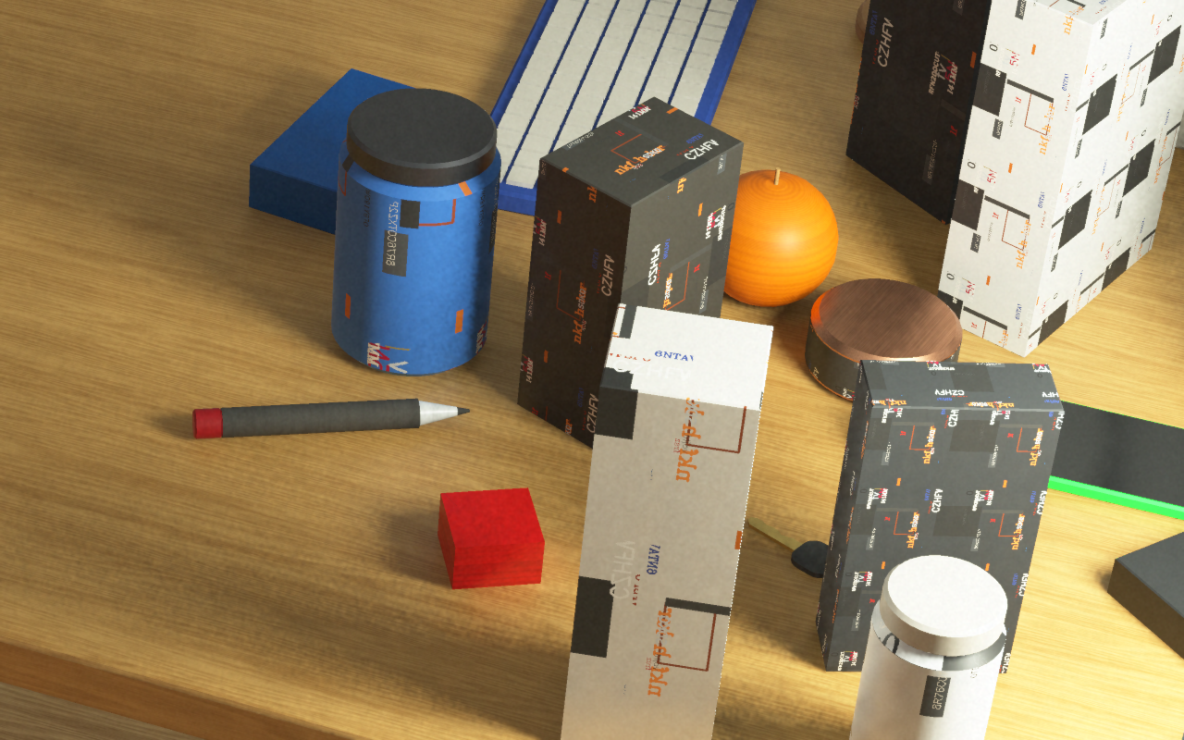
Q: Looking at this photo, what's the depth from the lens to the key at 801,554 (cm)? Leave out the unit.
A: 160
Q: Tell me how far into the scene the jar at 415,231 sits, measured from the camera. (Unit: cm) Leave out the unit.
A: 163
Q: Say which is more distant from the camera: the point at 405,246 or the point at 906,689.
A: point at 405,246
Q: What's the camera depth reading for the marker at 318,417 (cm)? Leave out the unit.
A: 164
